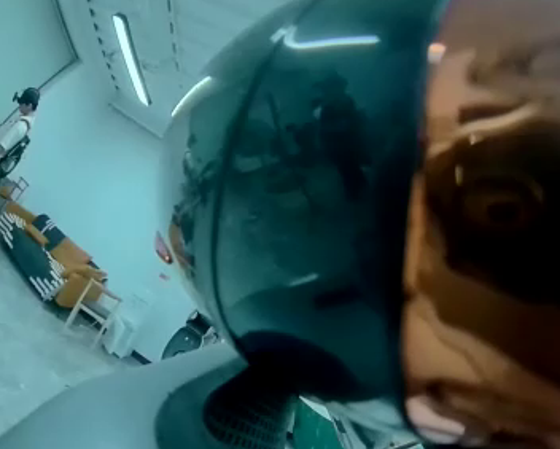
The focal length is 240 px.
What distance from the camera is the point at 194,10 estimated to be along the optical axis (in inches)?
66.37

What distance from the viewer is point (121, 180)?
3444mm

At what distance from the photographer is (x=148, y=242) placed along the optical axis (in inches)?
127.22

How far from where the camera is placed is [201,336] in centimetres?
230.5

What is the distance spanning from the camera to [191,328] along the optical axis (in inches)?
91.46
